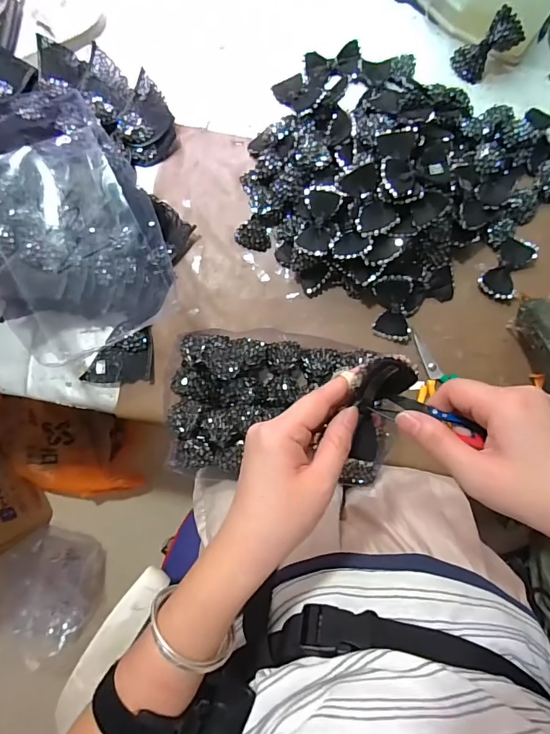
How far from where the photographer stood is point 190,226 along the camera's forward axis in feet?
2.123

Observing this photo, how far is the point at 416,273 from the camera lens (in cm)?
64.2

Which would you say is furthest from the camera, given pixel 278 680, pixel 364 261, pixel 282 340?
pixel 282 340

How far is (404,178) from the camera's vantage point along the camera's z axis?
54.7cm

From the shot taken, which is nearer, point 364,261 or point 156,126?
point 364,261

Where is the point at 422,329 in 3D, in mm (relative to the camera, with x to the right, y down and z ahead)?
(222, -57, 648)

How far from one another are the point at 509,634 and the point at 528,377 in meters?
0.391

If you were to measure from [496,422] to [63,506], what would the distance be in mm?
1469

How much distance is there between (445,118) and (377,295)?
0.267 metres

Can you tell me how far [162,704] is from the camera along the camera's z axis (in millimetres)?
279

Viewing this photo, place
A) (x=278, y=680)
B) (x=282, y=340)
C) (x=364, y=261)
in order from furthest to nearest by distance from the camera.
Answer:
(x=282, y=340)
(x=364, y=261)
(x=278, y=680)

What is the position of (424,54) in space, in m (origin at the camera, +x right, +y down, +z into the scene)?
(0.233, -0.489, 0.671)

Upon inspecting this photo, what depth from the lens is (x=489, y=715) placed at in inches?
10.13

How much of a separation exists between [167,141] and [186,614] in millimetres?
646

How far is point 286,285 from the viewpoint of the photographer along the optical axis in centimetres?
65.6

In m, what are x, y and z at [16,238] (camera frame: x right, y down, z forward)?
(-0.349, -0.173, 0.584)

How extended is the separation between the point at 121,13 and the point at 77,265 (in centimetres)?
43.2

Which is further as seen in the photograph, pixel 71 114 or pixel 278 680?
pixel 71 114

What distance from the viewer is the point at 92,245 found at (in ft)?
1.979

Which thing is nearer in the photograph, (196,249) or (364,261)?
(364,261)

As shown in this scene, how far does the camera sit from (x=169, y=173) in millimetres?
668

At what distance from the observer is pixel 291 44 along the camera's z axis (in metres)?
0.675

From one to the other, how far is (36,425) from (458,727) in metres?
1.230
